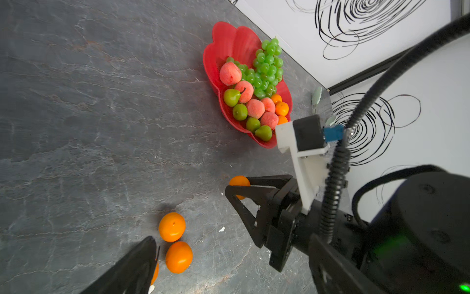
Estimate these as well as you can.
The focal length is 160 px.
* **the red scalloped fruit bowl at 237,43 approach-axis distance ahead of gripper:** 358 mm
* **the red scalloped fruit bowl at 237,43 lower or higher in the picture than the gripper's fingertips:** higher
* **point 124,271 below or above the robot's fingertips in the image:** below
